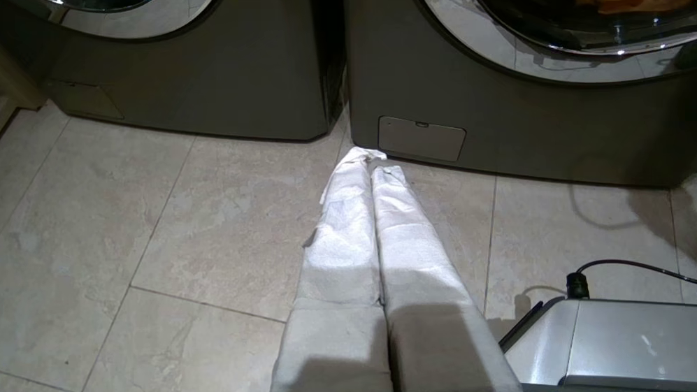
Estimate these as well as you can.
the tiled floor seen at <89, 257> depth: 42.7 in
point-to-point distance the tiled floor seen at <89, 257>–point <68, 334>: 7.2 in
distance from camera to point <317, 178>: 43.4 in
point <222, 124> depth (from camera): 44.4 in
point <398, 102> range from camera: 35.5 in
